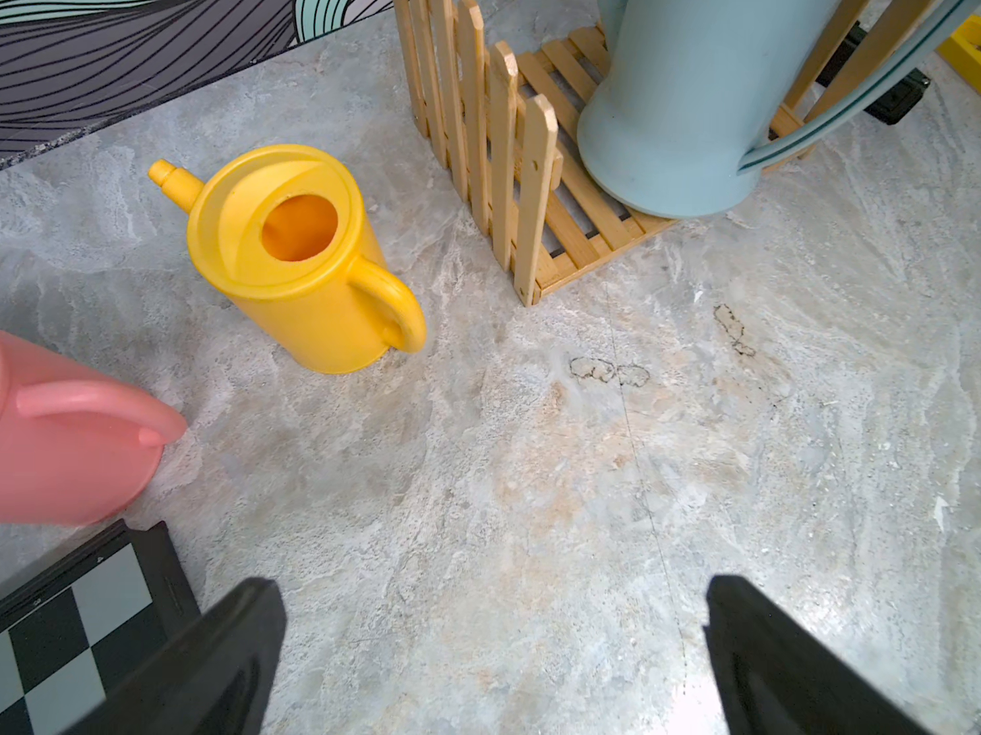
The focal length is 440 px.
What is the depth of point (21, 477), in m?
0.227
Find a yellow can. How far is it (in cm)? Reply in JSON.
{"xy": [305, 315], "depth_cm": 24.5}
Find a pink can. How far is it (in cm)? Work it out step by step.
Location: (4, 437)
Endpoints: (22, 523), (27, 342)
Span in the image = sqrt((27 - 22)^2 + (523 - 342)^2) = 181 px
Real span: about 9.6 cm
Depth = focal length * real span / span in the image = 440 * 9.6 / 181 = 23.3 cm
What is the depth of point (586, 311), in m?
0.346
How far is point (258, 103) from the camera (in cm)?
42.6
